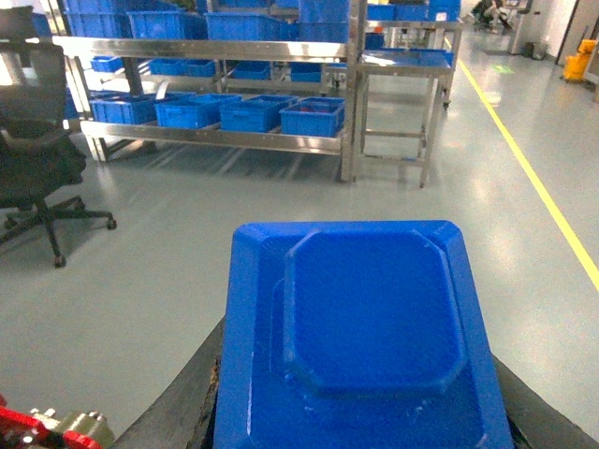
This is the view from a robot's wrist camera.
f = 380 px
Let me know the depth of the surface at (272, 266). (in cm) Approx. 7.0 cm
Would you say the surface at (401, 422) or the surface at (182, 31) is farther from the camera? The surface at (182, 31)
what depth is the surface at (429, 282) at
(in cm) Approx. 6.8 cm
